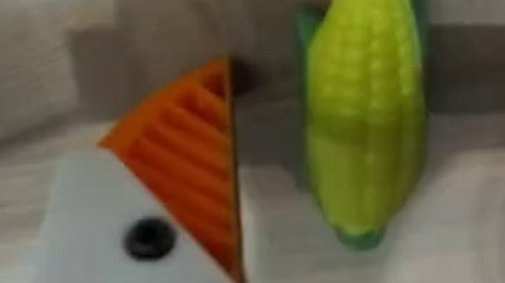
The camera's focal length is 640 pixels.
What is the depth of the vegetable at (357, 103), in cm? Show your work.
True size ≈ 3.4 cm
Edges: (305, 105), (424, 101)
Size in pixels = √((424 - 305)² + (105 - 101)²) = 119 px
Distance from the camera = focal length · true size / size in pixels = 640 · 3.4 / 119 = 18.3 cm
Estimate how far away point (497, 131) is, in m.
0.206
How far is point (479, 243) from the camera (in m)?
0.229
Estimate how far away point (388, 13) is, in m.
0.178
